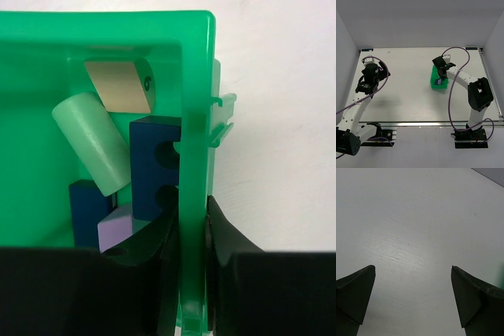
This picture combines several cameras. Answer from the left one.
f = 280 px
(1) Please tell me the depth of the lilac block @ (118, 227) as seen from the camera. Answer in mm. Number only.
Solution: 172
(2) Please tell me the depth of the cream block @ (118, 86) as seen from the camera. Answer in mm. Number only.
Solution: 154
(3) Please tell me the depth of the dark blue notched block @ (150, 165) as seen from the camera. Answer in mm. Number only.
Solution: 152
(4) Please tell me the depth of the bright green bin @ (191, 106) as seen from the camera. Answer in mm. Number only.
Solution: 97
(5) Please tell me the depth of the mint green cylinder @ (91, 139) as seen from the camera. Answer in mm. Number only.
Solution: 155
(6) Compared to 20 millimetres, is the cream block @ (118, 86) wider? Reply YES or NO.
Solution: YES
